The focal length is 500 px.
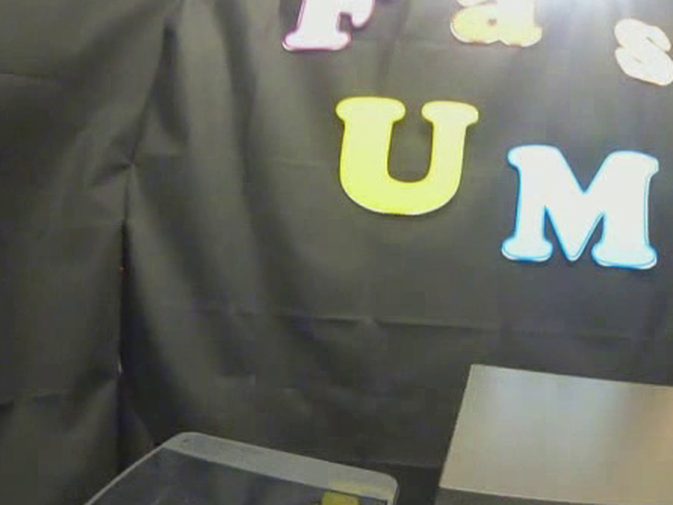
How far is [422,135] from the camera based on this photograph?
1133 mm

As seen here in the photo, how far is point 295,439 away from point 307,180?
68.6 centimetres

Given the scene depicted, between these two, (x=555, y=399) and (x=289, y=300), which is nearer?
(x=555, y=399)

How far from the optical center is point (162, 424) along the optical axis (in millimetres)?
1067

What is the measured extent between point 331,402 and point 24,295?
0.729 meters

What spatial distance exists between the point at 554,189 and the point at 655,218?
9.95 inches

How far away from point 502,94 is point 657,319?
2.349ft

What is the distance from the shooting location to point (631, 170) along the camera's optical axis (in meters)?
0.987

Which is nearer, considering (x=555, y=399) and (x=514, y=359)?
(x=555, y=399)

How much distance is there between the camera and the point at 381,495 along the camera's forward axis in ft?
1.887

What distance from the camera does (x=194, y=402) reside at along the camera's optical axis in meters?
1.062

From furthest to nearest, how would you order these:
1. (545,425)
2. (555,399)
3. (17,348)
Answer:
1. (17,348)
2. (555,399)
3. (545,425)

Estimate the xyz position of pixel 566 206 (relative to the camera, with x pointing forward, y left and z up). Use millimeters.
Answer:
(1028, -508, 133)

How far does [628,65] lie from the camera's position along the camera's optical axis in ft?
3.391

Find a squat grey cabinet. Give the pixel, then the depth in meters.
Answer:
(637, 472), 0.286 meters

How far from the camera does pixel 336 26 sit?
3.816ft

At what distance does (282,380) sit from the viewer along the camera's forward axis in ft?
3.596

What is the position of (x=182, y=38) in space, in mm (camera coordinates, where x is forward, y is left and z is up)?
(1076, 401, 608)
